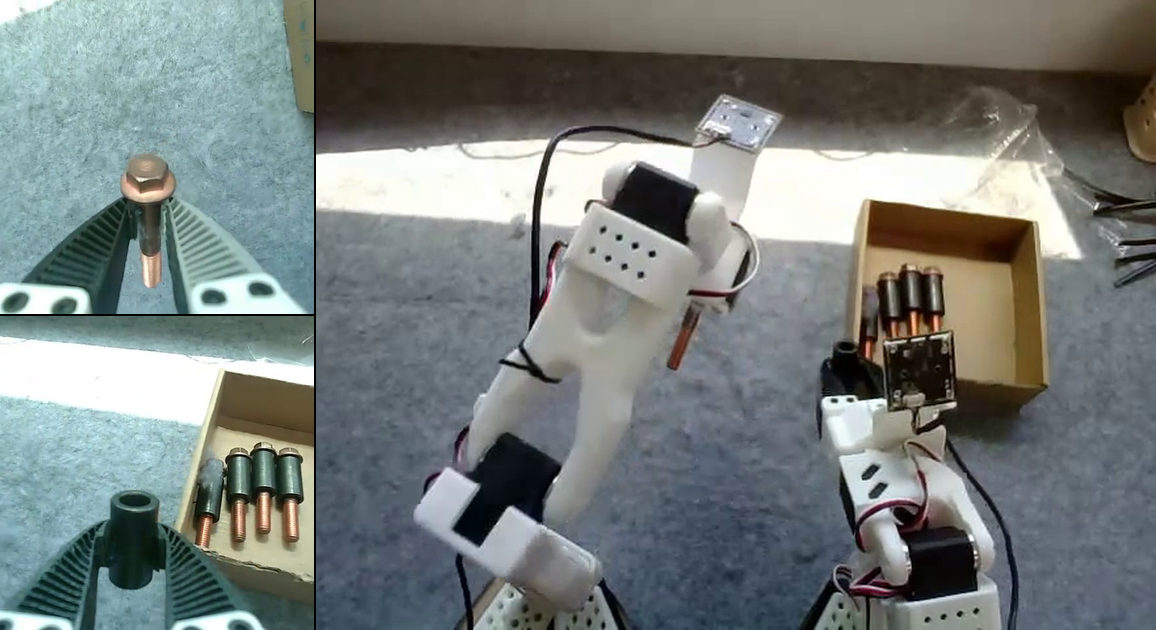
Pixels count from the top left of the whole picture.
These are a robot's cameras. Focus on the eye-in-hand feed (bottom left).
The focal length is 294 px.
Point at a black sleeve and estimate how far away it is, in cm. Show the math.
Pixel: (134, 541)
Edges: (133, 491), (133, 589)
Size in the image = 589 - 491 = 98 px
Physical size ~ 3.9 cm
Depth = focal length * physical size / size in the image = 294 * 3.9 / 98 = 11.7 cm
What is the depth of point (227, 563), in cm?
16.1
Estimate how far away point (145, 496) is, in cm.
11.9
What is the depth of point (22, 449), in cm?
26.2
